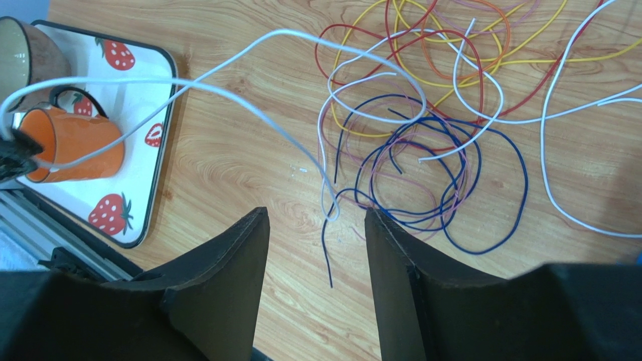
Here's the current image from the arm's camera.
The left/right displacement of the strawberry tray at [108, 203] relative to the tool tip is 0.30 m to the left.
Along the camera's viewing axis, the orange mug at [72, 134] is 0.38 m out.
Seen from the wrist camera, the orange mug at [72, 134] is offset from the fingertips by 0.29 m to the left.
